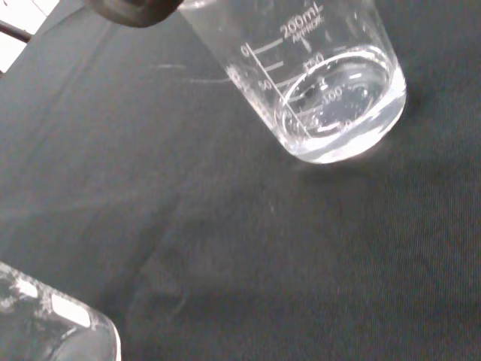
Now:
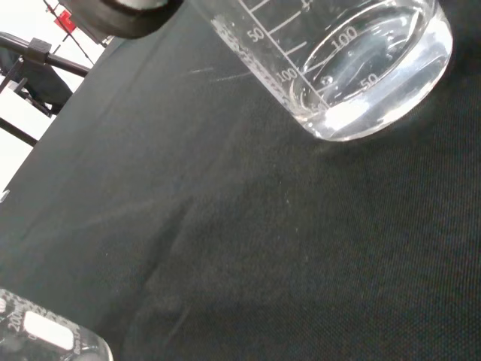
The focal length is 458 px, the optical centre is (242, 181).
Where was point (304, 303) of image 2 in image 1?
[292, 293]
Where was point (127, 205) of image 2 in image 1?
[107, 194]
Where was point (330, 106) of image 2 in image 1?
[312, 137]
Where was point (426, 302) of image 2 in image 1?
[385, 296]
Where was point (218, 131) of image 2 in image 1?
[198, 134]
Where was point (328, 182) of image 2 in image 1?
[306, 196]
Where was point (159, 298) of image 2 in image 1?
[157, 283]
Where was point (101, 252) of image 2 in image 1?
[85, 236]
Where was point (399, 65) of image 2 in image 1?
[368, 113]
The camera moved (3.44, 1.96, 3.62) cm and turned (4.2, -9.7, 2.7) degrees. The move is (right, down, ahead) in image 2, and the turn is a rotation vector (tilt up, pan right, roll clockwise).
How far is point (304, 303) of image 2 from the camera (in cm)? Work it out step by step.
Same point in image 1: (292, 293)
Lens distortion: small
Without the rotation = (292, 293) rotated by (-4.2, 9.7, -2.7) degrees = (381, 329)
Shift in x = 381 - 304 = 77 px
Pixels from centre = 381 - 242 = 139 px
Depth = (focal length × move right - pixels from centre × move ahead) / shift = (458 × 3.44 - 139 × 3.62) / 77 = (1575.52 - 503.18) / 77 = 1072.34 / 77 = 13.9 cm
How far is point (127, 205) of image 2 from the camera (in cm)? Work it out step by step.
Same point in image 1: (107, 194)
Lens distortion: small
Without the rotation = (107, 194) rotated by (-4.2, 9.7, -2.7) degrees = (189, 231)
Shift in x = 189 - 127 = 62 px
Pixels from centre = 189 - 242 = -53 px
Depth = (focal length × move right - pixels from centre × move ahead) / shift = (458 × 3.44 - (-53) × 3.62) / 62 = (1575.52 - (-191.86)) / 62 = 1767.38 / 62 = 28.5 cm
